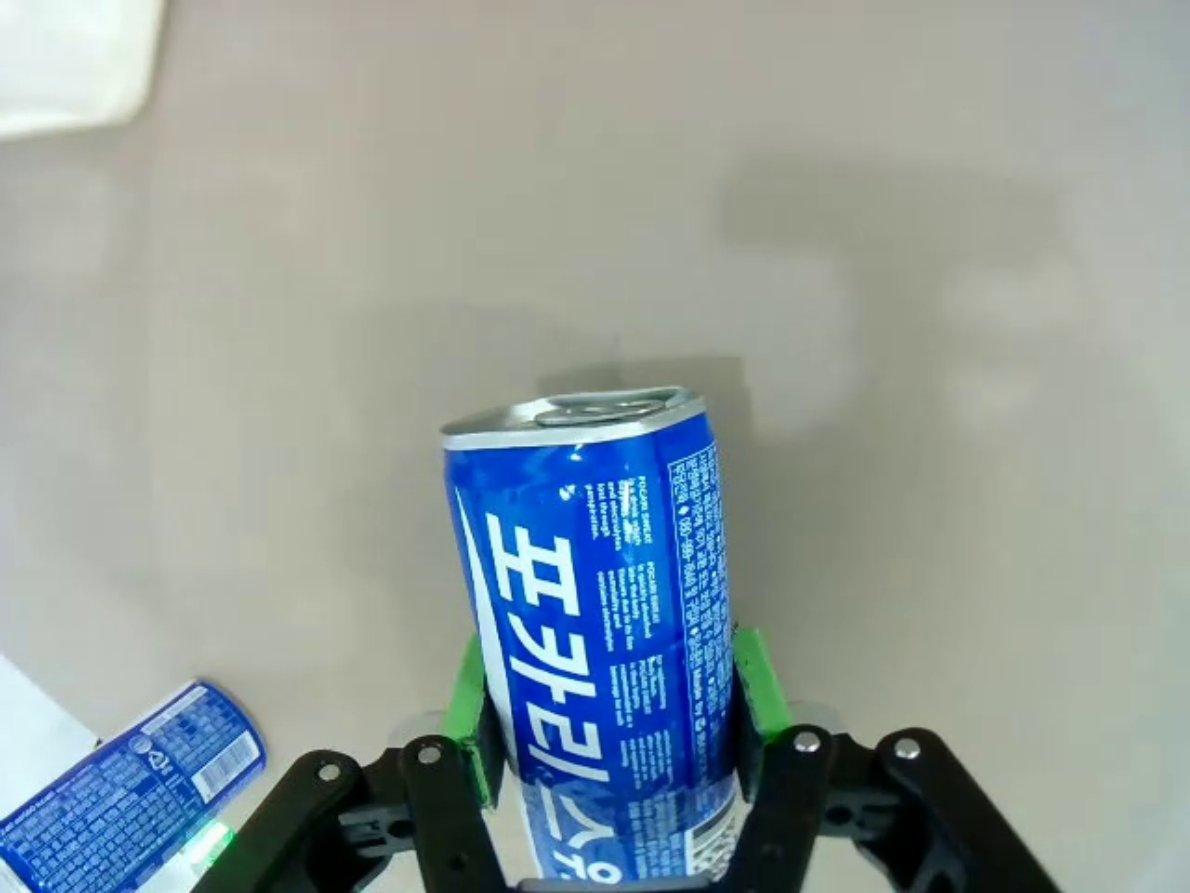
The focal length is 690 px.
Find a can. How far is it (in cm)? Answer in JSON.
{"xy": [584, 493], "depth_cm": 10.0}
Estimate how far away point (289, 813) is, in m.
0.09
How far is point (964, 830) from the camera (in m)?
0.08
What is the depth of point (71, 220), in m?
0.20
